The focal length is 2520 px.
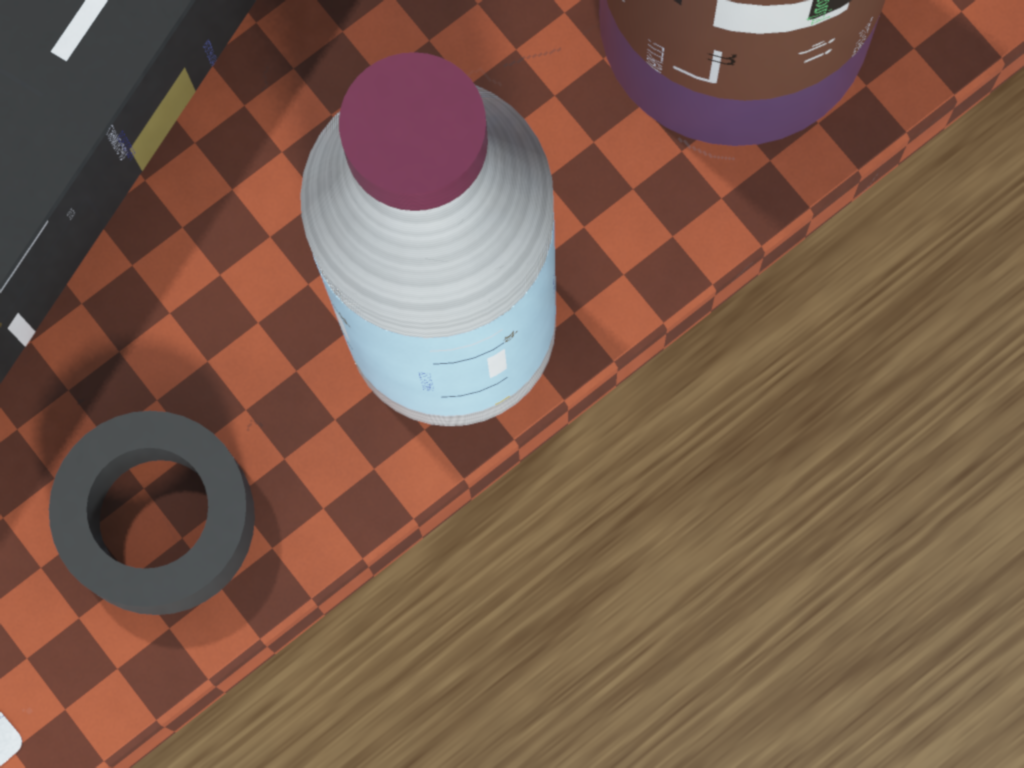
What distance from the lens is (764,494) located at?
141.1 centimetres

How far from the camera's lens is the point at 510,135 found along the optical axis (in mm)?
551

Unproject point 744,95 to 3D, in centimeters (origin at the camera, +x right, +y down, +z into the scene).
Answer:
(6.0, -7.5, 65.3)

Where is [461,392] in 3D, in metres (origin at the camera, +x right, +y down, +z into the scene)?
(-0.013, 0.002, 0.639)

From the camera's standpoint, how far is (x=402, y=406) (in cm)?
67.1

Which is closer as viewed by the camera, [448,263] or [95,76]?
[448,263]

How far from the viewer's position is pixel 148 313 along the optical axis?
2.265ft

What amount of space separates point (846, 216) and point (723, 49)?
833mm

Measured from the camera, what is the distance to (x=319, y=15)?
70.7cm

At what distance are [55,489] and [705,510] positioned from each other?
2.570ft

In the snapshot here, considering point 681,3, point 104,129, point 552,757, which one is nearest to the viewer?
point 681,3

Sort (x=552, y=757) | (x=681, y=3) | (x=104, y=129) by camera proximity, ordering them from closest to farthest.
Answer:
1. (x=681, y=3)
2. (x=104, y=129)
3. (x=552, y=757)

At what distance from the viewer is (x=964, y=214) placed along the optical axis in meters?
1.442

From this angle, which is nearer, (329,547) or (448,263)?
(448,263)

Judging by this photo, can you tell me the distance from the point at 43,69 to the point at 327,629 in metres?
0.775

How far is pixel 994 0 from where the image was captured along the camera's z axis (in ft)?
2.309

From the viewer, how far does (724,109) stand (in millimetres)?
667

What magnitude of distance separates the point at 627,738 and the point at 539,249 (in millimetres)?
855

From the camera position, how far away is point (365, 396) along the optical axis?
0.684 metres

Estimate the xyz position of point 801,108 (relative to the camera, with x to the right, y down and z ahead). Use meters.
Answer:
(0.078, -0.074, 0.675)

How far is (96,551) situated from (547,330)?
0.131 meters

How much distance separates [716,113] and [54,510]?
0.204 m
